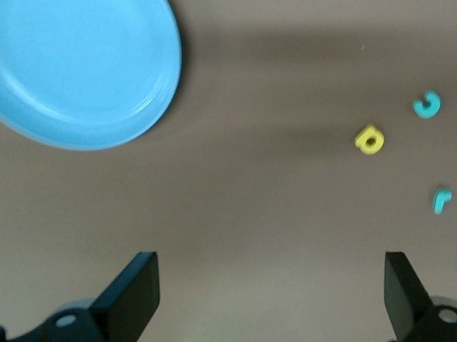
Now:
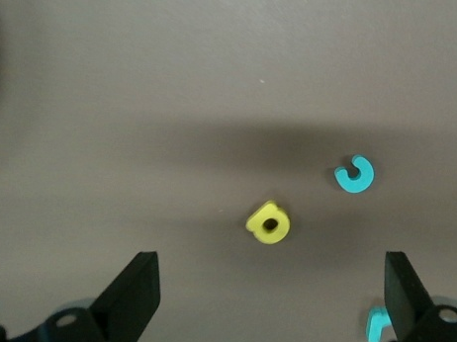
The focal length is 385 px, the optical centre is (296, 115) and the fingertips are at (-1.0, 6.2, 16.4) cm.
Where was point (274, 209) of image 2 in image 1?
[373, 132]
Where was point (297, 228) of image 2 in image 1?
[388, 143]
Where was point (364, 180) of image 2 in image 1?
[433, 109]
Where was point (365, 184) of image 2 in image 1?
[433, 112]
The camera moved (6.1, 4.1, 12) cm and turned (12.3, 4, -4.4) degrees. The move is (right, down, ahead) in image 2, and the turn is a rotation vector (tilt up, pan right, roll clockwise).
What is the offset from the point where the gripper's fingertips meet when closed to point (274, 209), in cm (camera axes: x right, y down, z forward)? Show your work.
In image 1: (373, 132)
Lens distortion: small
Corrected for the turn = (373, 132) rotated by (-12.3, -4, 4.4) degrees = (343, 221)
Parallax in x = 343 − 274 = 69 px
Pixels from centre = 343 − 296 = 47 px
Depth = (focal length × move right − pixels from centre × move ahead) / parallax = (385 × 6.1 − 47 × 12) / 69 = (2348.5 − 564) / 69 = 1784.5 / 69 = 25.9 cm
Right of the camera = (x − centre x) × depth / focal length = (274 − 296) × 25.9 / 385 = -1.5 cm
Down from the camera = (y − centre y) × depth / focal length = (209 − 115) × 25.9 / 385 = 6.3 cm
From the fingertips = (right, down, depth) − fingertips = (-1.5, 6.3, 25.9) − (-1.0, 6.2, 16.4) = (-0.5, 0.1, 9.5) cm
Is that point where the fingertips would close? no
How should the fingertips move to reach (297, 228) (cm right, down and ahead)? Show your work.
In image 1: (388, 143)
Lens distortion: small
Corrected for the turn = (388, 143) rotated by (-12.3, -4, 4.4) degrees = (357, 234)
Parallax in x = 357 − 297 = 60 px
Pixels from centre = 357 − 296 = 61 px
Depth = (focal length × move right − pixels from centre × move ahead) / parallax = (385 × 6.1 − 61 × 12) / 60 = (2348.5 − 732) / 60 = 1616.5 / 60 = 26.9 cm
Right of the camera = (x − centre x) × depth / focal length = (297 − 296) × 26.9 / 385 = 0.1 cm
Down from the camera = (y − centre y) × depth / focal length = (228 − 115) × 26.9 / 385 = 7.9 cm
From the fingertips = (right, down, depth) − fingertips = (0.1, 7.9, 26.9) − (-1.0, 6.2, 16.4) = (1.1, 1.7, 10.5) cm
Is that point where the fingertips would close? no
